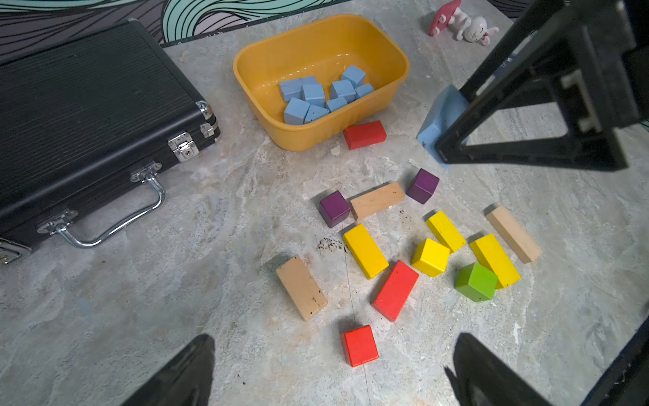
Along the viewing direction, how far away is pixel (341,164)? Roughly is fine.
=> 37 cm
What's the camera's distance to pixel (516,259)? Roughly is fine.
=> 33 cm
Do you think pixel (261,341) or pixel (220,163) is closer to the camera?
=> Pixel (261,341)
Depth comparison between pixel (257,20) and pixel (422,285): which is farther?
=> Pixel (257,20)
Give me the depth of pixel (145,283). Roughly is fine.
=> 29 cm
